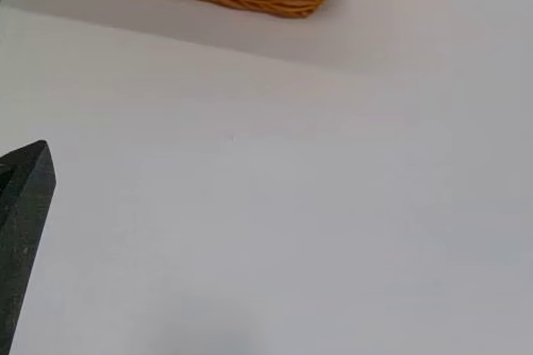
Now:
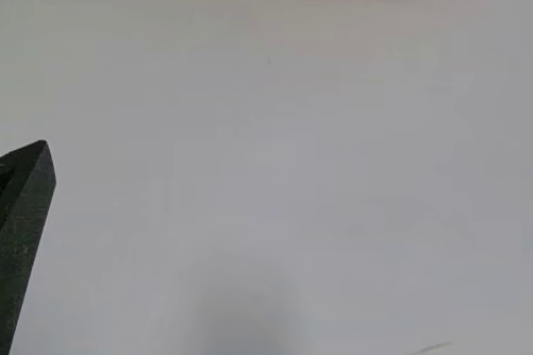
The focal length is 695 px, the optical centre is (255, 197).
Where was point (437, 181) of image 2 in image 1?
[394, 245]
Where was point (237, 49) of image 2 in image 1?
[201, 124]
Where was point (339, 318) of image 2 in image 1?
out of view
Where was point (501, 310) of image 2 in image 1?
out of view
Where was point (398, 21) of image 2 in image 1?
[354, 89]
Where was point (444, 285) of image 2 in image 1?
[402, 348]
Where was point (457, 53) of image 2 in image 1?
[412, 118]
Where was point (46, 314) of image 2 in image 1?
out of view
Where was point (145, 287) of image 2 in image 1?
out of view
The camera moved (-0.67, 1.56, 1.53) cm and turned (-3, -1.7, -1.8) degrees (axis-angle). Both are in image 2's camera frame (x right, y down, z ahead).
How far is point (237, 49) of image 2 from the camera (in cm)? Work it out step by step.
Same point in image 1: (201, 124)
Lens distortion: small
Without the rotation = (201, 124) rotated by (3, 1.7, 1.8) degrees = (224, 86)
Disparity in y = 86 − 49 = 37 px
Pixels from centre = 86 − 197 = -111 px
Depth = (focal length × move down − pixels from centre × move ahead) ÷ disparity = (695 × 1.56 − (-111) × 1.53) ÷ 37 = (1084.2 − (-169.83)) ÷ 37 = 1254.03 ÷ 37 = 33.9 cm
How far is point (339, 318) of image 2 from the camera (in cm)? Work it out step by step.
Same point in image 1: out of view, so can't triangulate
Depth by eye ≈ 26.0 cm
